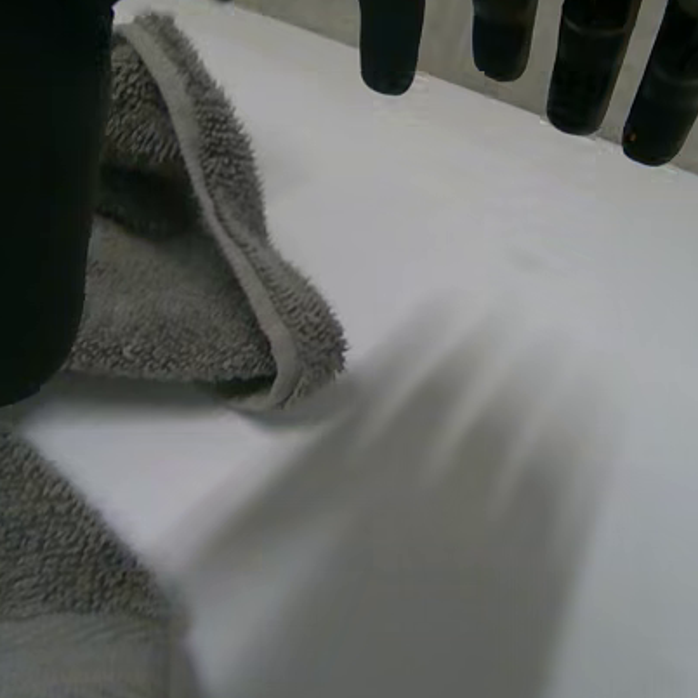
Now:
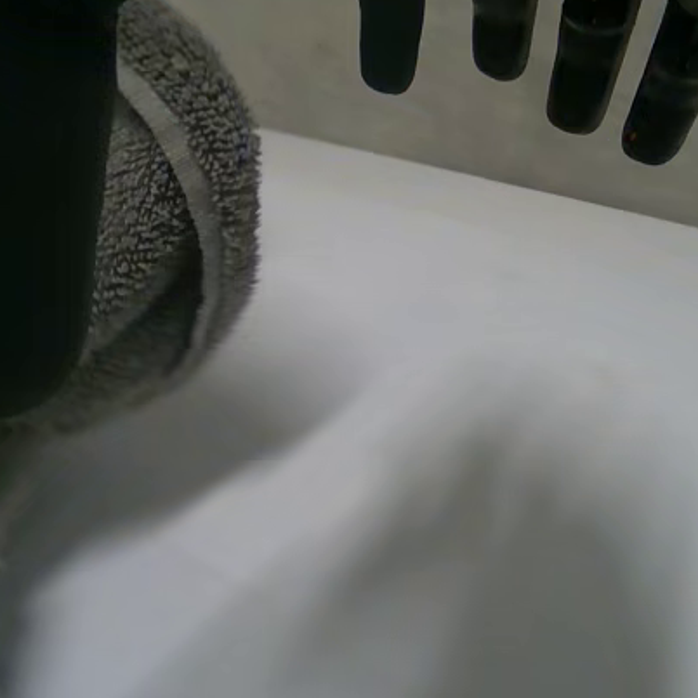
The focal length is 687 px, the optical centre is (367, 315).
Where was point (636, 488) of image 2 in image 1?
[541, 368]
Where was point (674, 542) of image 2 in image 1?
[565, 413]
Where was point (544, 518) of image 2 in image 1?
[459, 384]
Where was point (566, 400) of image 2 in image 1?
[493, 290]
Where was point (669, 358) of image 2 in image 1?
[589, 264]
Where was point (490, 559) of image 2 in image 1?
[408, 412]
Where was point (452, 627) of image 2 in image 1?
[369, 461]
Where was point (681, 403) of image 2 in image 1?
[592, 303]
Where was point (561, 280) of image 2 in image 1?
[505, 186]
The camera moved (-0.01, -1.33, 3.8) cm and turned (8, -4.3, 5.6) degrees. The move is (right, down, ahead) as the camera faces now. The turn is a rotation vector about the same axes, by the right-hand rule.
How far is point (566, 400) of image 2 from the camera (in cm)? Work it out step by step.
In image 1: (493, 290)
Lens distortion: small
With the camera's turn undone = (493, 290) rotated by (-8, 4.3, -5.6) degrees = (549, 371)
Parallax in y = 371 - 400 = -29 px
Pixels from centre = 371 - 315 = 56 px
Depth = (focal length * move down - pixels from centre * move ahead) / parallax = (687 * (-1.33) - 56 * 3.8) / (-29) = (-913.71 - 212.8) / (-29) = -1126.51 / (-29) = 38.8 cm
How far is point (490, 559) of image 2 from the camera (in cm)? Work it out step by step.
In image 1: (408, 412)
Lens distortion: small
With the camera's turn undone = (408, 412) rotated by (-8, 4.3, -5.6) degrees = (477, 506)
Parallax in y = 506 - 559 = -53 px
Pixels from centre = 506 - 315 = 191 px
Depth = (focal length * move down - pixels from centre * move ahead) / parallax = (687 * (-1.33) - 191 * 3.8) / (-53) = (-913.71 - 725.8) / (-53) = -1639.51 / (-53) = 30.9 cm
